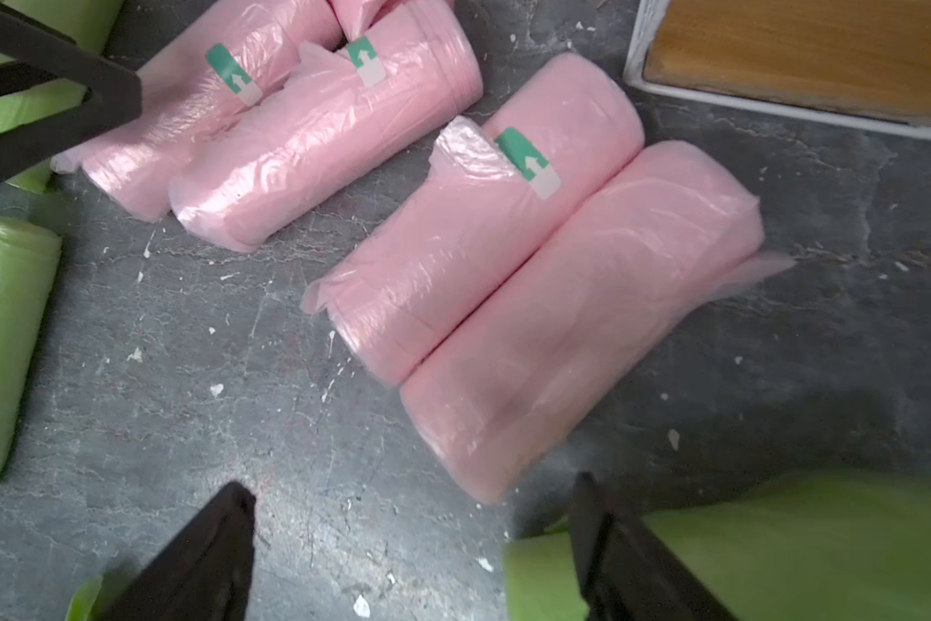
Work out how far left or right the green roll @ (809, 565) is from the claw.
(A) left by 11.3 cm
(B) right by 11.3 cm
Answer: (B) right by 11.3 cm
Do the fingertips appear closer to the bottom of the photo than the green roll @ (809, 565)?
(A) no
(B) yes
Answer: (A) no
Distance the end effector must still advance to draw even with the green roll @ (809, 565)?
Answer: 1.7 cm
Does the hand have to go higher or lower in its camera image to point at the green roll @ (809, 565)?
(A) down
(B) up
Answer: (A) down
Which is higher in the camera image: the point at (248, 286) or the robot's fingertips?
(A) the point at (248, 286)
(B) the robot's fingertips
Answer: (A) the point at (248, 286)
